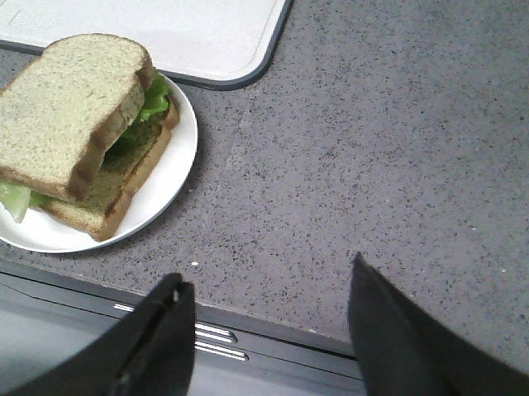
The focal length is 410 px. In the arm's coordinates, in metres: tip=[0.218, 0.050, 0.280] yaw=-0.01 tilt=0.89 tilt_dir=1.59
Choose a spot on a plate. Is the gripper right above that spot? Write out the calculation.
Plate: pixel (41, 234)
Going straight down, the gripper lands at: (285, 373)
Offset right in the image ≈ -0.181 m
Offset up in the image ≈ 0.100 m
Image right, in the arm's axes = (cos(yaw), sin(yaw)) = (cos(-0.01), sin(-0.01)) = (1.000, -0.010)
Image up, in the arm's axes = (-sin(yaw), cos(yaw)) = (0.010, 1.000)
Move = offset right × image right + offset up × image up = -0.181 × (1.000, -0.010) + 0.100 × (0.010, 1.000) = (-0.180, 0.102) m
Goal = tip + move = (0.218, 0.050) + (-0.180, 0.102) = (0.038, 0.152) m
Length of the move = √((-0.180)² + 0.102²) = 0.207 m
Lined up (within 0.02 m)? 0.207 ≥ 0.02, so no
